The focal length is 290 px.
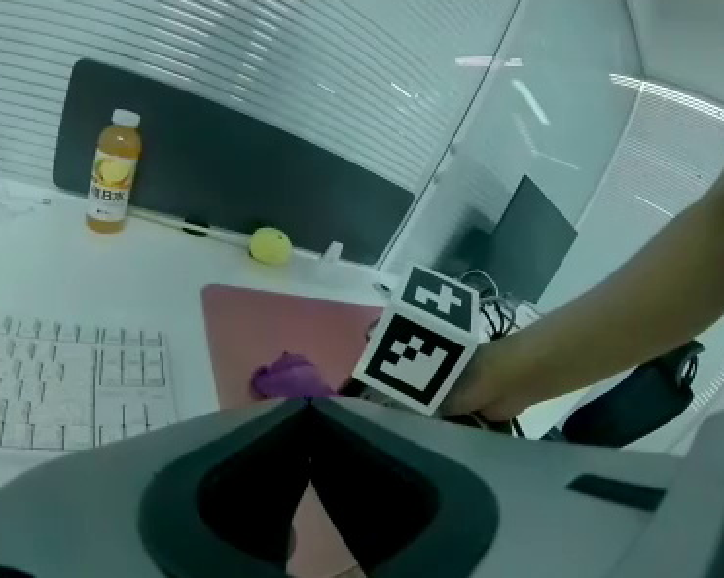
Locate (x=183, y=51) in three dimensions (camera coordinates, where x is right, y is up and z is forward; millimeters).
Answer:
(-289, 402, 342)

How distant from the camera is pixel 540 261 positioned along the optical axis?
1109 mm

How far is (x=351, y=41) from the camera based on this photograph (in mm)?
477

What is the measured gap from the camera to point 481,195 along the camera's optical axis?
970mm

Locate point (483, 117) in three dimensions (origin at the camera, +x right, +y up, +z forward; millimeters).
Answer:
(376, 492, 772)

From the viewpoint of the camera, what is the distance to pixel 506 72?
0.717 m

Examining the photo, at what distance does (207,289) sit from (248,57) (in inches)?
16.61

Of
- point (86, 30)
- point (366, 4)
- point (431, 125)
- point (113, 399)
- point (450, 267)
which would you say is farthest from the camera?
point (450, 267)

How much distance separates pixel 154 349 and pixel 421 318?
247 mm

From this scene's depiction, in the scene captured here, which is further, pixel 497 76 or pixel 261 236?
pixel 497 76

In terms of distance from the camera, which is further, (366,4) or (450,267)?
(450,267)

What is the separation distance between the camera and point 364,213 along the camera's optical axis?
721 millimetres

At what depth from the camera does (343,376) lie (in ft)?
1.386

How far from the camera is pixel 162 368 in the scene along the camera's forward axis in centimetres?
23.6

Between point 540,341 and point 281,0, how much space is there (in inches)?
24.80

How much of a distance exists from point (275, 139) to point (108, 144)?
0.299 meters

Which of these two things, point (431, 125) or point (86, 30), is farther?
point (431, 125)

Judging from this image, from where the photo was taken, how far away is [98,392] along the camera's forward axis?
0.178 m

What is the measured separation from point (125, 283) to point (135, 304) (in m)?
0.044

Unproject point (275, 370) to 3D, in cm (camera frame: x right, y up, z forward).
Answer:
(-9.1, -9.0, 30.4)

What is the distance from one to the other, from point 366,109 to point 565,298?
1631 mm

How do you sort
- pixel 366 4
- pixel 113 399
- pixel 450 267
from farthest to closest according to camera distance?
pixel 450 267 > pixel 366 4 > pixel 113 399

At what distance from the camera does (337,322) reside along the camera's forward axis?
53.7cm
